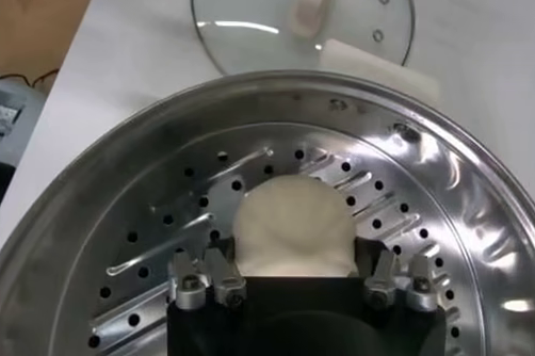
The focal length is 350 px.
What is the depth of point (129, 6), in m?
0.41
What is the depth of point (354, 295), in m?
0.15
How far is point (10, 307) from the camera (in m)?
0.16
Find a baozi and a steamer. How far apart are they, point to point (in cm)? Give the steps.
Baozi: at (290, 226), depth ≈ 21.4 cm
Steamer: at (487, 230), depth ≈ 21.1 cm
Difference in the image plane ≈ 12.0 cm
Depth difference = 21.4 − 21.1 = 0.3 cm
Total distance = √(difference in the image plane² + depth difference²) = √(12.0² + 0.3²) = 12.0 cm
